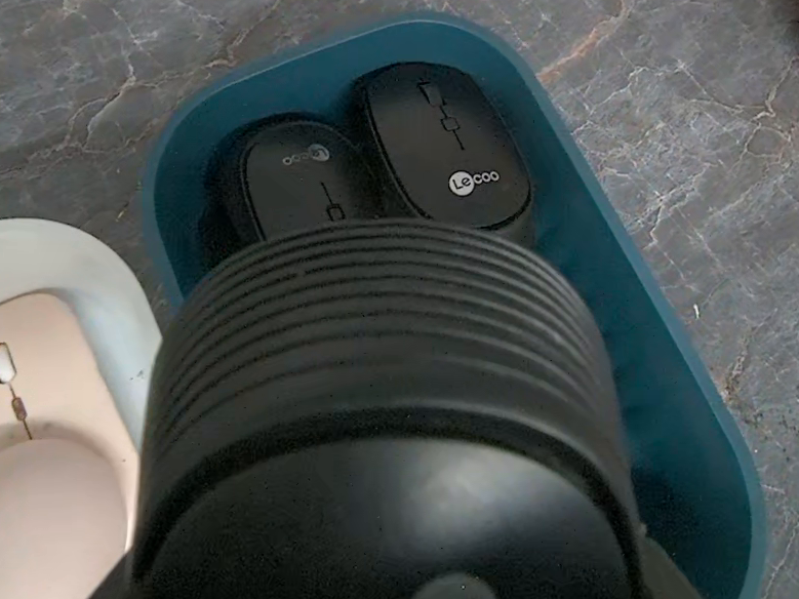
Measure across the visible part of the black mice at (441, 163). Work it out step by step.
Real span ≈ 5.5 cm
Edge pixels: (391, 188), (509, 131)
Apparent span = √((509 - 391)² + (188 - 131)²) = 131 px
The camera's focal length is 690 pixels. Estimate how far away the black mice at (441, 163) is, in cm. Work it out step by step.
Depth = focal length · real span / apparent span = 690 · 5.5 / 131 = 29.0 cm
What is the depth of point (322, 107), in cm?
29.6
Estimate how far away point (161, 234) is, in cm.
24.1
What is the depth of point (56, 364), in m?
0.259
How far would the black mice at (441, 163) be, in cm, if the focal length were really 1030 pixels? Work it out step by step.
Depth = focal length · real span / apparent span = 1030 · 5.5 / 131 = 43.2 cm
